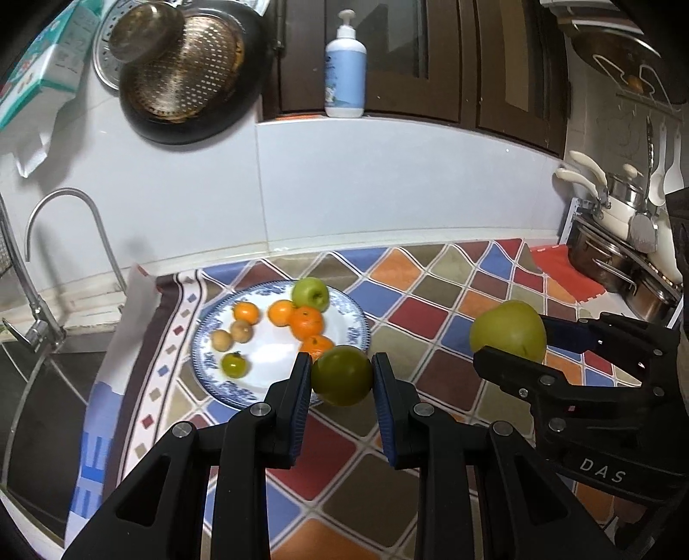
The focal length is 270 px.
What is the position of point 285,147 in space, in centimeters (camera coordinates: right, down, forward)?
(-7.8, -20.4, 32.6)

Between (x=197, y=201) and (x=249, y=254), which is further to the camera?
(x=249, y=254)

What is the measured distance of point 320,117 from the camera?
32.3 centimetres

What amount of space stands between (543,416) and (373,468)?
0.161 meters

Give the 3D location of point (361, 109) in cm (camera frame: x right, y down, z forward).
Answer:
(2.9, -27.4, 32.7)

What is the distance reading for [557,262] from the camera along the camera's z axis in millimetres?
482

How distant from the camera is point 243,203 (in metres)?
0.359

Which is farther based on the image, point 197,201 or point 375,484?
point 197,201

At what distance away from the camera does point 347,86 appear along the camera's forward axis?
29.4 centimetres

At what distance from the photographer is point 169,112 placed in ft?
0.724

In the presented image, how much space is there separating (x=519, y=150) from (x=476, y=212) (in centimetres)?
17.3

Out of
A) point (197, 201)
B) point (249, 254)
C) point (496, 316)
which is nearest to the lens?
point (496, 316)

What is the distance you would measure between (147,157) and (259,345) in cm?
32.4

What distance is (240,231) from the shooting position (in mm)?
383

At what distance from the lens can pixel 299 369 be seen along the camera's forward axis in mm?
100

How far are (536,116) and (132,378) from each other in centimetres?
93.4

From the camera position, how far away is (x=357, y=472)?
0.609 feet
